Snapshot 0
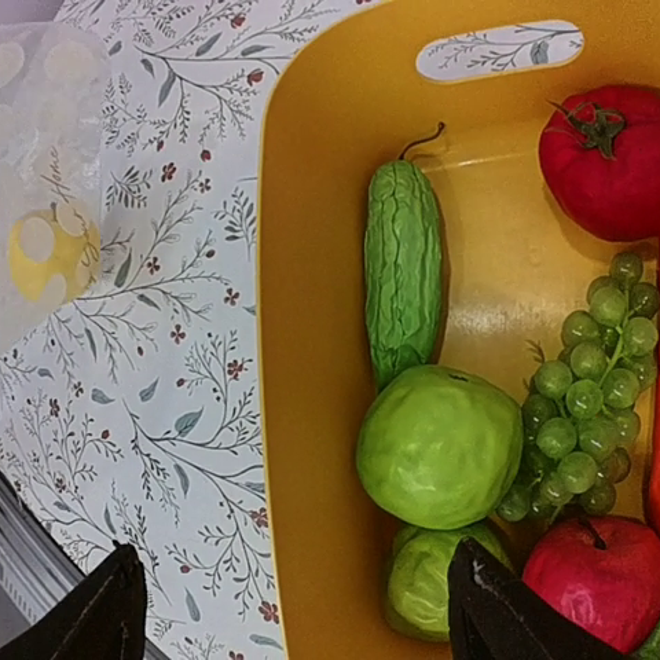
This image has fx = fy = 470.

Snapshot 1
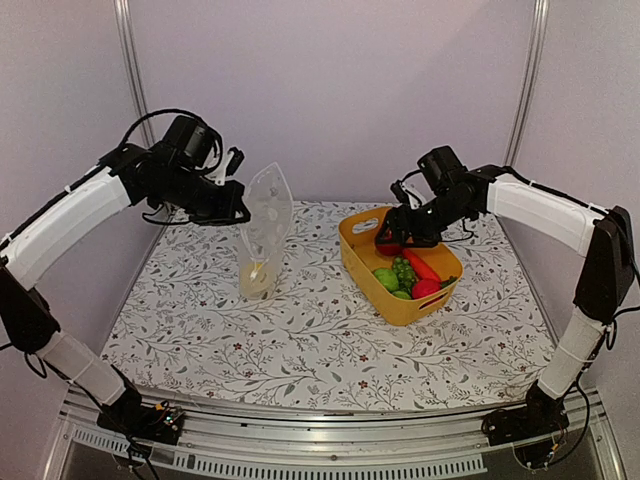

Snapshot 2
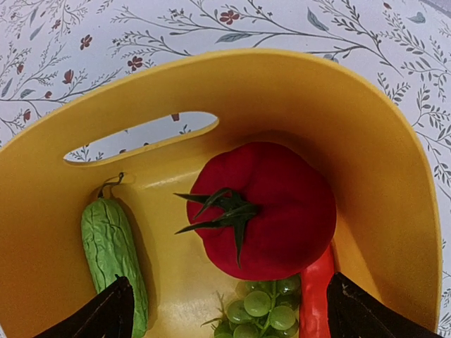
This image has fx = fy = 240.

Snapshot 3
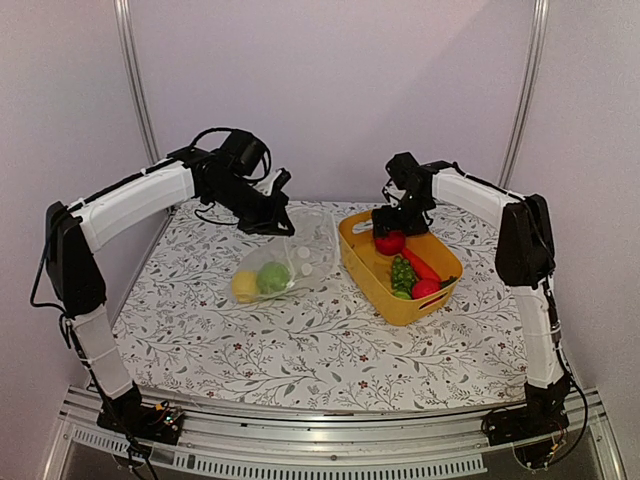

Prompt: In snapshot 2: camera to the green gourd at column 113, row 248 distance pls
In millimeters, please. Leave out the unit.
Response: 150

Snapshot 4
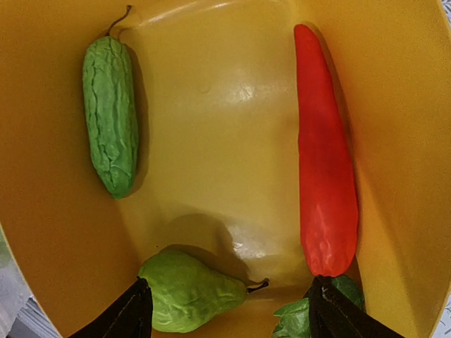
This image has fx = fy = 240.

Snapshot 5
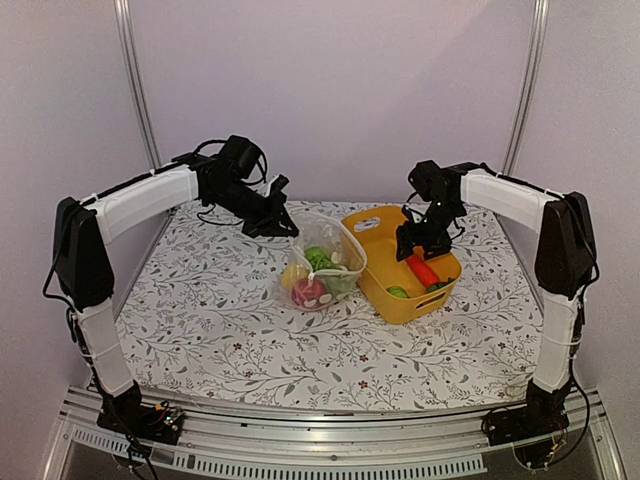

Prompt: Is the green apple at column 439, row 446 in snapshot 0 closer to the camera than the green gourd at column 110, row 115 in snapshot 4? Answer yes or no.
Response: No.

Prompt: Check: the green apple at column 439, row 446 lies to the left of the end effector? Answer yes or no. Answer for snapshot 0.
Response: No.

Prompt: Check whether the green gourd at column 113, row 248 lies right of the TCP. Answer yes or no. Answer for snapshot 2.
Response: No.

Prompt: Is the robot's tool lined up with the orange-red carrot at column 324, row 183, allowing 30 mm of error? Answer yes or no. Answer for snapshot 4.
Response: No.

